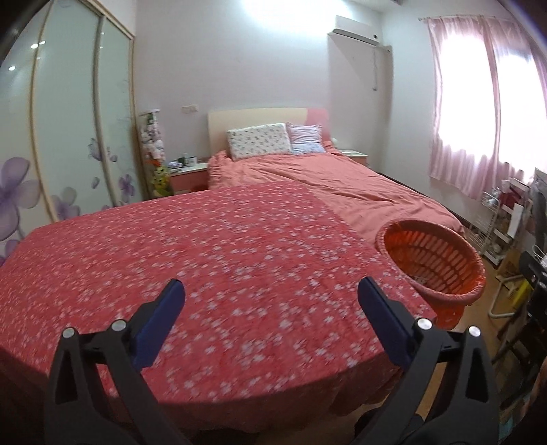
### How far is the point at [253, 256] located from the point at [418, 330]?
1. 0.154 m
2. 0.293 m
2. 0.293 m

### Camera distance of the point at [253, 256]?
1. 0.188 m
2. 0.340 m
2. 0.340 m

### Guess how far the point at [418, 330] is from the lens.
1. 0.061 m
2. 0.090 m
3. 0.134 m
1. 0.061 m

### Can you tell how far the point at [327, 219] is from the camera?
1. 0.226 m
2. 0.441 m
2. 0.441 m

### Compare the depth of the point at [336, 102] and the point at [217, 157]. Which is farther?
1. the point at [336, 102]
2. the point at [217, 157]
1. the point at [336, 102]

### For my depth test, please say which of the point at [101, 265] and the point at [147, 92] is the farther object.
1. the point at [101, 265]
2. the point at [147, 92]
2. the point at [147, 92]

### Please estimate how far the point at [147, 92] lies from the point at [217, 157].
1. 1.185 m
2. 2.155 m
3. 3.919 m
1. 1.185 m

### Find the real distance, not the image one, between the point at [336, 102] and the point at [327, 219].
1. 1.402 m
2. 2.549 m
2. 2.549 m

